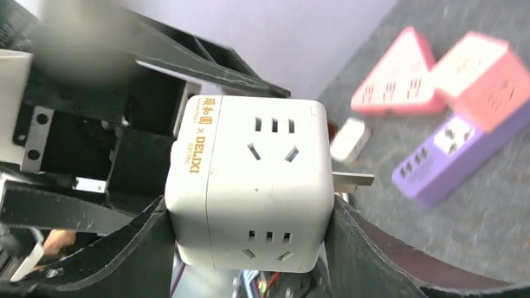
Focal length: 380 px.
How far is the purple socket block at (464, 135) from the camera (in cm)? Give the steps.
Physical size ~ 5.7 cm
Edge pixels: (449, 118), (486, 160)
Size in pixels = sqrt((486 - 449)**2 + (160 - 118)**2) = 56 px
Depth = focal length * physical size / size in pixels = 380 * 5.7 / 56 = 38.7 cm
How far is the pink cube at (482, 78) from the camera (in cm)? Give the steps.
Physical size ~ 8.3 cm
Edge pixels: (454, 46), (512, 112)
Size in pixels = sqrt((512 - 454)**2 + (112 - 46)**2) = 88 px
Depth = focal length * physical size / size in pixels = 380 * 8.3 / 88 = 35.8 cm
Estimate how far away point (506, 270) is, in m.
0.31
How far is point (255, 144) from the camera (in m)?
0.13
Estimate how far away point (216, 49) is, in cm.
22.3
